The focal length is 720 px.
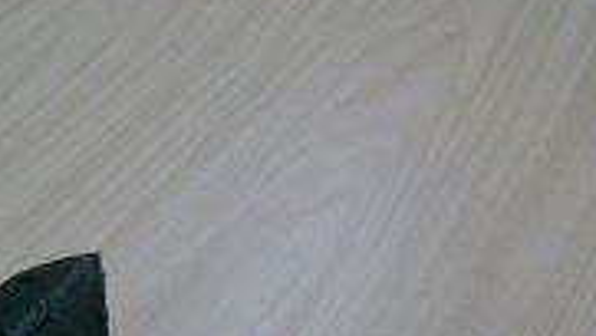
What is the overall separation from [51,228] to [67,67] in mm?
79

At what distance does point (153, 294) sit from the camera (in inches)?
8.54

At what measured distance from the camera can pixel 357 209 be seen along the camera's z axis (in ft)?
0.777

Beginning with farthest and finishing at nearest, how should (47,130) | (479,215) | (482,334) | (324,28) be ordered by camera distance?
(324,28), (47,130), (479,215), (482,334)

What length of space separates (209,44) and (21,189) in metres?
0.094

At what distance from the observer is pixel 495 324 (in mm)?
207

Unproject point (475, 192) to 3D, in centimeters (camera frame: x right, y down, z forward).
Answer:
(6.0, 0.9, 24.0)

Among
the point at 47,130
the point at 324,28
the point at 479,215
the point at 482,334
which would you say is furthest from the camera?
the point at 324,28

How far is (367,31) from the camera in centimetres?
29.7

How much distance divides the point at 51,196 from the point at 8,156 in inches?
1.03

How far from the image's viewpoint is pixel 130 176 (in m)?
0.248

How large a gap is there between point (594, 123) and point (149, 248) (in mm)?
165

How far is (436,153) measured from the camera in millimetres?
252

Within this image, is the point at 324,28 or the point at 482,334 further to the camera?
the point at 324,28

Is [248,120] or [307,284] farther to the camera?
[248,120]

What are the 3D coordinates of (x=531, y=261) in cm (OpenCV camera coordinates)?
(7.4, 3.0, 22.2)

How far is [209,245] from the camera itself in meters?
0.228

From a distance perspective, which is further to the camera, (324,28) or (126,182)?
(324,28)

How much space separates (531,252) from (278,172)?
0.289 feet

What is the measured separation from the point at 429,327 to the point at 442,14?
0.148 m

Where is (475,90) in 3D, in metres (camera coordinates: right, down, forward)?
(0.068, -0.029, 0.273)

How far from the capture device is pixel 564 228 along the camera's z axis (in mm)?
230

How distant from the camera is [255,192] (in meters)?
0.242
